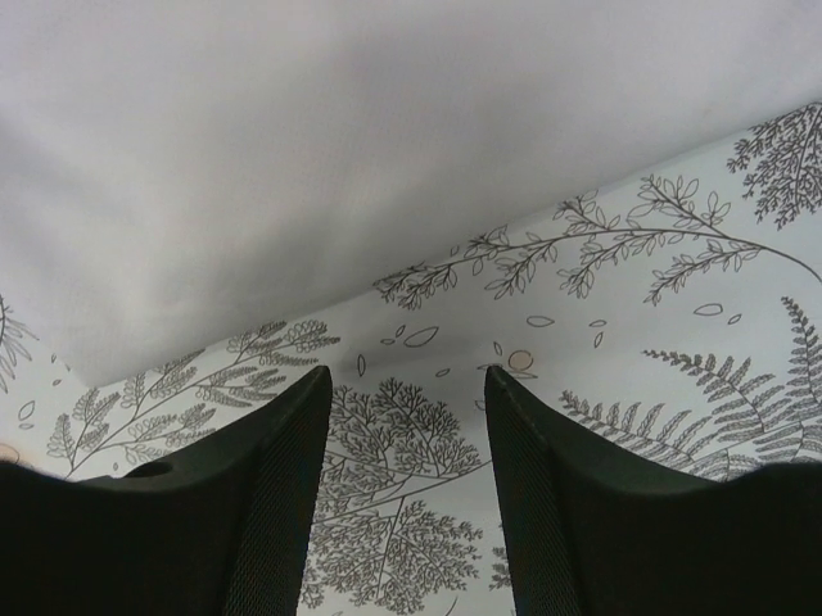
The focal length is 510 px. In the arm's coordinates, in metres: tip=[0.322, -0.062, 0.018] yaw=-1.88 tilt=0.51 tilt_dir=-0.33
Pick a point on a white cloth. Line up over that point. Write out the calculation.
White cloth: at (221, 163)
Going straight down, the gripper lands at: (406, 365)
Gap right in the picture ~ -0.042 m
Gap up in the picture ~ 0.062 m
Picture right, in the arm's axes = (cos(yaw), sin(yaw)) = (cos(-1.88), sin(-1.88)) = (-0.304, -0.953)
Picture up, in the arm's axes = (-sin(yaw), cos(yaw)) = (0.953, -0.304)
Move = gap right * picture right + gap up * picture up = -0.042 * (-0.304, -0.953) + 0.062 * (0.953, -0.304) = (0.072, 0.021) m
Goal = tip + move = (0.322, -0.062) + (0.072, 0.021) = (0.394, -0.041) m
Distance to move = sqrt(0.072**2 + 0.021**2) = 0.075 m
Lined up before moving (within 0.02 m)? 0.075 >= 0.02, so no
